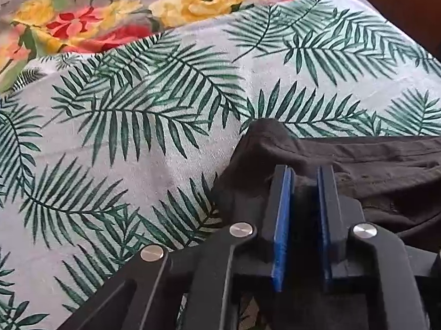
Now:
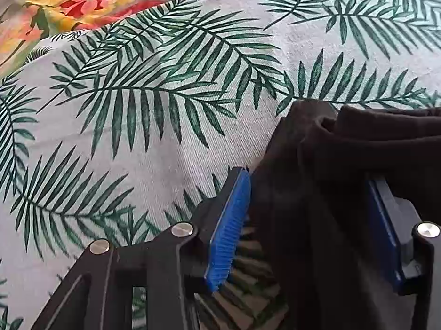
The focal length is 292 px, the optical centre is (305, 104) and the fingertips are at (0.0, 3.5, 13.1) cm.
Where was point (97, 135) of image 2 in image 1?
[96, 148]
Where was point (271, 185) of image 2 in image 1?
[234, 188]
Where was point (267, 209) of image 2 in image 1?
[230, 203]
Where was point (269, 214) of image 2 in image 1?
[232, 207]
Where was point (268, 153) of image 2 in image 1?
[231, 162]
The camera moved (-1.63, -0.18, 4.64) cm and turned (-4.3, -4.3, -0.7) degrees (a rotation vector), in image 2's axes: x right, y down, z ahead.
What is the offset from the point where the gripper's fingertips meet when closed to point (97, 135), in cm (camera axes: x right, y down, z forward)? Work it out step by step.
In image 1: (96, 148)
Lens distortion: too large to triangulate
Estimated depth ≈ 15.5 cm
Right of the camera ≈ -13.7 cm
Down from the camera ≈ 2.0 cm
From the fingertips = (right, down, depth) − fingertips = (-13.7, 2.0, 15.5) − (0.0, 3.5, 13.1) = (-13.7, -1.5, 2.4) cm
Between the fingers? no
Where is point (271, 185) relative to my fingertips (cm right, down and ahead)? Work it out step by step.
In image 1: (234, 188)
Lens distortion: too large to triangulate
Estimated depth ≈ 13.7 cm
Right of the camera = (x − centre x) × depth ÷ focal length = (271 − 305) × 13.7 ÷ 292 = -1.6 cm
Down from the camera = (y − centre y) × depth ÷ focal length = (185 − 104) × 13.7 ÷ 292 = 3.8 cm
From the fingertips = (right, down, depth) − fingertips = (-1.6, 3.8, 13.7) − (0.0, 3.5, 13.1) = (-1.6, 0.3, 0.6) cm
Between the fingers? maybe
